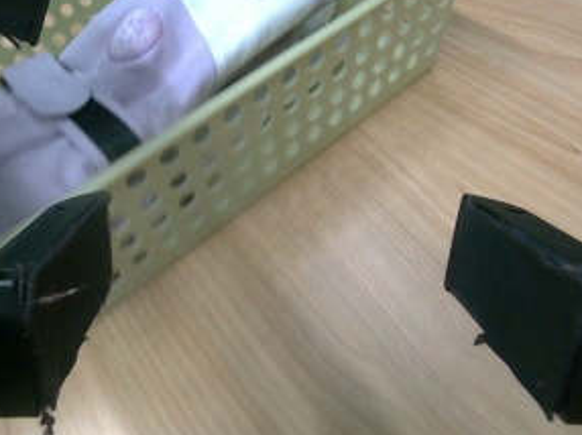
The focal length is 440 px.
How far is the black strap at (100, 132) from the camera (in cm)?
18.7
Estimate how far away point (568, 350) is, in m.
0.065
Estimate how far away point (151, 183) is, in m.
0.167
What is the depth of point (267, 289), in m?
0.203
